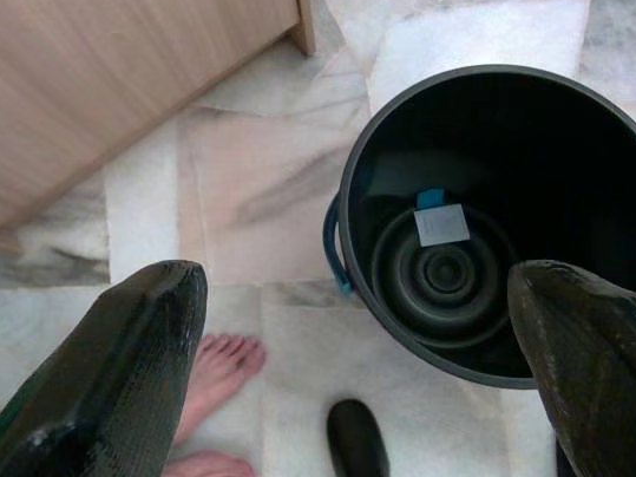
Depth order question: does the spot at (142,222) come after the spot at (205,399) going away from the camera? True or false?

true

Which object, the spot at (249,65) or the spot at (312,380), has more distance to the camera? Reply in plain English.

Comparing the spot at (249,65) with the spot at (312,380), the object at greater depth is the spot at (249,65).

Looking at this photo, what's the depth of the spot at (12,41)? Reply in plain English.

The distance between the lens and the spot at (12,41) is 18.2 in.

